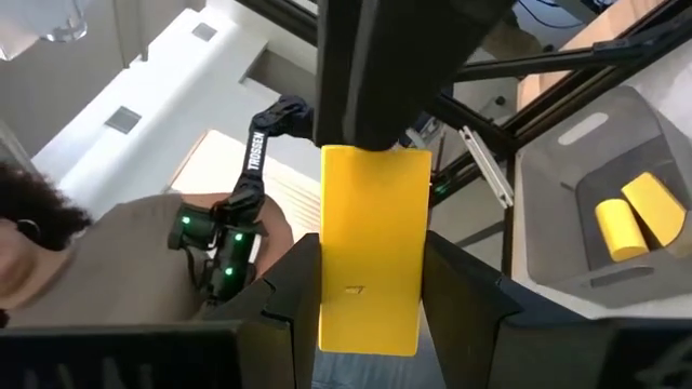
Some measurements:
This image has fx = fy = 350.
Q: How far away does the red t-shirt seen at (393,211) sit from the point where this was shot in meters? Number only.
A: not in the image
